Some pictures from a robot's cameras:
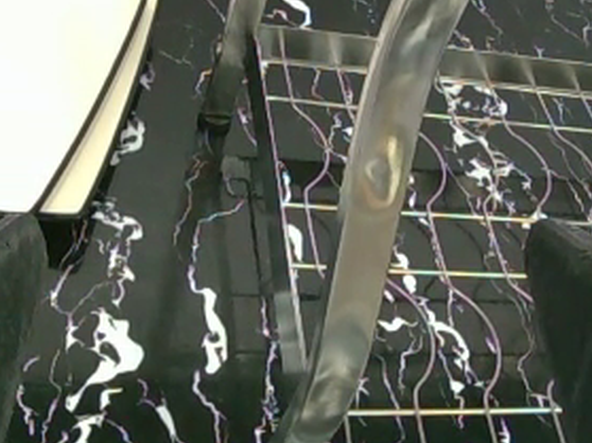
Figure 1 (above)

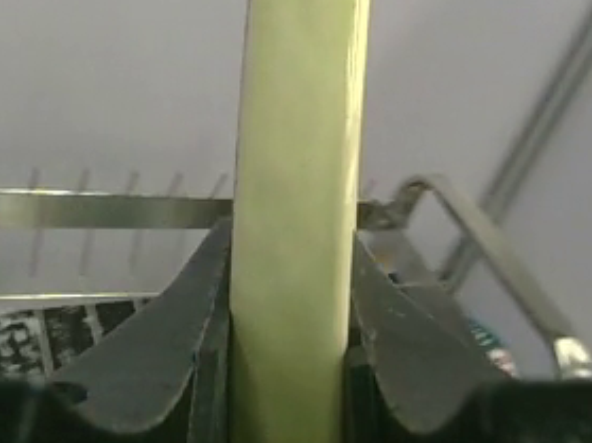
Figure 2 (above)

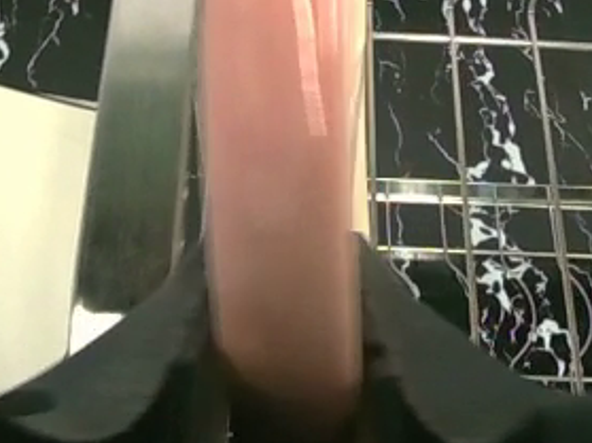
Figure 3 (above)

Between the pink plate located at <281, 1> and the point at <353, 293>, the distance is 1.3 inches.
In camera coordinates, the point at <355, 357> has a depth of 3.8 inches.
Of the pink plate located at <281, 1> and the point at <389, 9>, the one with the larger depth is the point at <389, 9>.
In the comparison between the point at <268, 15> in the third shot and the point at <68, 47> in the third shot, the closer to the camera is the point at <268, 15> in the third shot.
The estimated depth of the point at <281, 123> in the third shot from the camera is 3.4 inches.
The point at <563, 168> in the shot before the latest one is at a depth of 40.8 inches.
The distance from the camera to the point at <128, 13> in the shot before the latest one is 27.8 inches.
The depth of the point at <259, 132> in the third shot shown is 3.4 inches.
